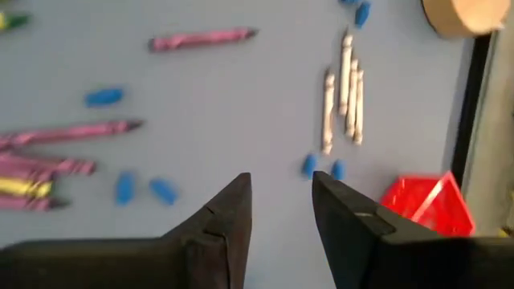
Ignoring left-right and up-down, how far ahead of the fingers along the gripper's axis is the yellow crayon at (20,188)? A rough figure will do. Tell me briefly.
Around 6 centimetres forward.
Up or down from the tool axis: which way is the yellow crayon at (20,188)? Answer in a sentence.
The gripper should go down.
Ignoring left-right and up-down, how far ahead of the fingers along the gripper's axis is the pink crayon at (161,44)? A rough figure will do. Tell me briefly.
Around 12 centimetres forward.
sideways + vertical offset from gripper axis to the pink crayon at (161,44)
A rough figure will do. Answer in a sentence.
Go 8 centimetres left and 6 centimetres up.
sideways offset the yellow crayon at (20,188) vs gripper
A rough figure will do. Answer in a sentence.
It comes to 17 centimetres left.
